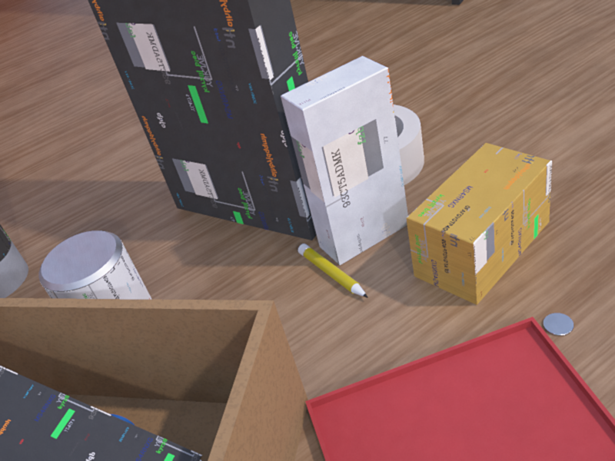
Prompt: whether the box near <349, 157> is farther from the viewer than the spot at <430, 1>
Response: No.

Prompt: Could you estimate how far the spot at <264, 116> is from the camera (m)?
Response: 0.583

Prompt: Depth-wise, how much farther is the spot at <440, 112> than the spot at <503, 329> (m)?
Response: 0.286

Prompt: What's the front-to-back distance from the coin near <558, 324> to the marker near <331, 270>, relative to the camera (m)?
Response: 0.091

Prompt: Estimate depth: the spot at <294, 192>. (in m)
Response: 0.633

Prompt: Is the spot at <504, 236> more in the foreground than the spot at <34, 103>?
Response: Yes.

